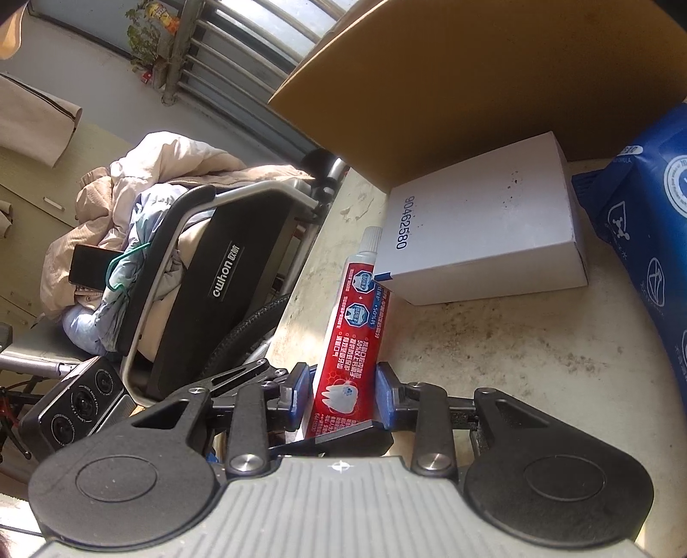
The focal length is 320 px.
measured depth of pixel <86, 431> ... 138mm.
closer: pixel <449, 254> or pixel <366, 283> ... Pixel <449, 254>.
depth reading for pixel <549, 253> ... 94mm.
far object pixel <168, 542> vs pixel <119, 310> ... Pixel <119, 310>.
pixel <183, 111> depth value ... 1216mm.
